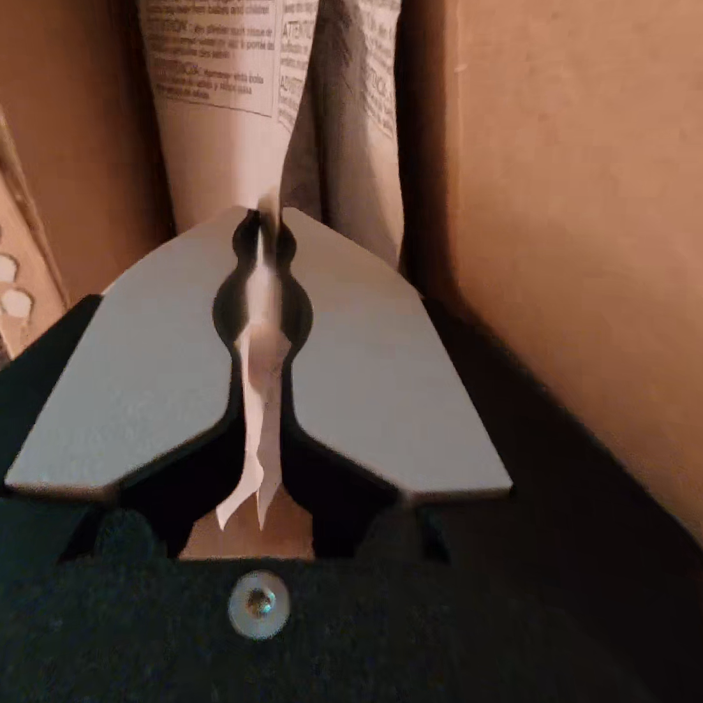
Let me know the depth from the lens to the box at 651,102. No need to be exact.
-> 2 inches
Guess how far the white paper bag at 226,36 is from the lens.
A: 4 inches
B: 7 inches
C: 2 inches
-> A
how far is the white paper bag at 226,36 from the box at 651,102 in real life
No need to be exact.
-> 4 inches
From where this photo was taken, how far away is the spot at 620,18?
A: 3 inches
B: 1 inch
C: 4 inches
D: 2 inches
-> D
